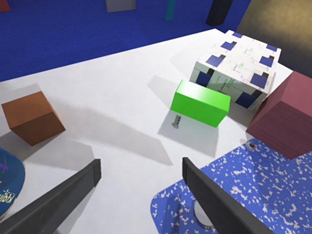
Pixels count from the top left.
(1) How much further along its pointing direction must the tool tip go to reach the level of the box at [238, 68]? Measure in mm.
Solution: Still 92 mm.
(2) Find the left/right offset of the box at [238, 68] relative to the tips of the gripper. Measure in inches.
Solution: 5.6 in right.
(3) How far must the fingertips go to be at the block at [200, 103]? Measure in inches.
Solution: Approximately 3.9 in.
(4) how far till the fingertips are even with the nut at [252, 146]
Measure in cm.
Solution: 3.9 cm ahead.
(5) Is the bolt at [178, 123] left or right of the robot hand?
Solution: I'm going with right.
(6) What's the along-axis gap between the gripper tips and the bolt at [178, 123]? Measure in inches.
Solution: 2.0 in from the fingertips.
